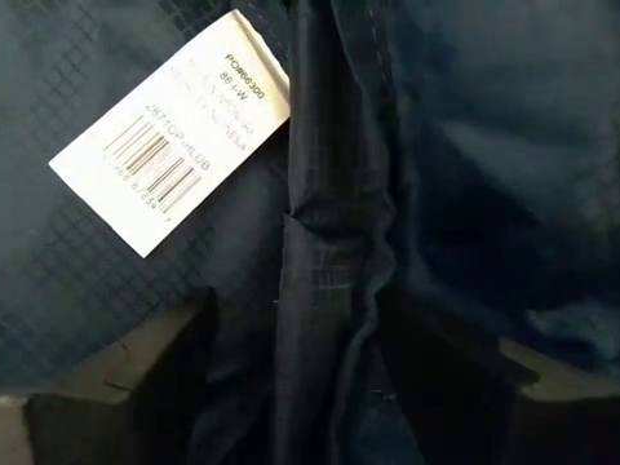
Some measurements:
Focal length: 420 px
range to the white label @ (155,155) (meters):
0.099
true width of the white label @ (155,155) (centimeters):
2.9
